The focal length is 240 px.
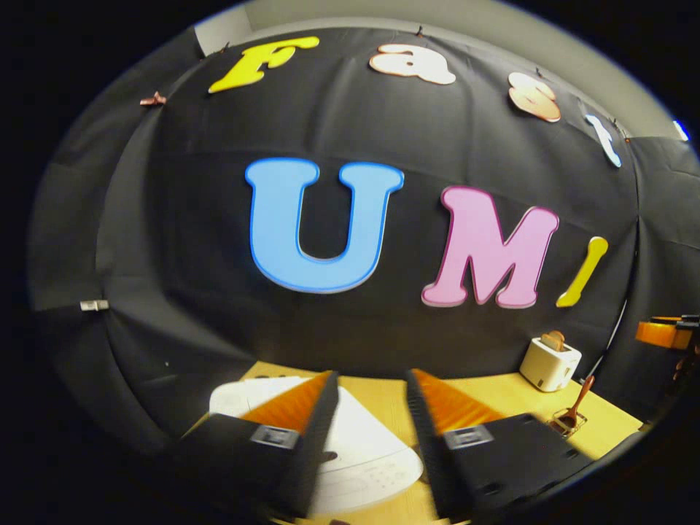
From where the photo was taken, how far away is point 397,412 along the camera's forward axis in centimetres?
49.1

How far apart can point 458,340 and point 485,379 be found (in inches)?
10.51

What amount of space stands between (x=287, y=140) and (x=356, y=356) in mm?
615

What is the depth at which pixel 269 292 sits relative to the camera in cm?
51.0

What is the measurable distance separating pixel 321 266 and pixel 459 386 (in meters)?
0.590

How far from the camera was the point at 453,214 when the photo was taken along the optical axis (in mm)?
440

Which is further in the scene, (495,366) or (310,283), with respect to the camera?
(495,366)

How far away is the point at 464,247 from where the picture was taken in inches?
17.88

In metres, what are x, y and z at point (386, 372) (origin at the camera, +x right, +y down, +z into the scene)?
(0.098, 0.356, 0.587)

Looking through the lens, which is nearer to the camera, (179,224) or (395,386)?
(179,224)

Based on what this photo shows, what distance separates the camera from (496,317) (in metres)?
0.510

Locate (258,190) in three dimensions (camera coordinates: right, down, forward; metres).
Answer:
(-0.198, -0.173, 0.450)

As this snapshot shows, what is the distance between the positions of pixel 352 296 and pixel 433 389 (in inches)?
16.19

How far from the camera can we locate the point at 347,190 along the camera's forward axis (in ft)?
1.476

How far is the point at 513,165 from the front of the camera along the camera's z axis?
402 millimetres

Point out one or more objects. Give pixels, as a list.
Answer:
- cooker [359, 445]

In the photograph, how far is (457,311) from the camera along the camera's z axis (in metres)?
0.509
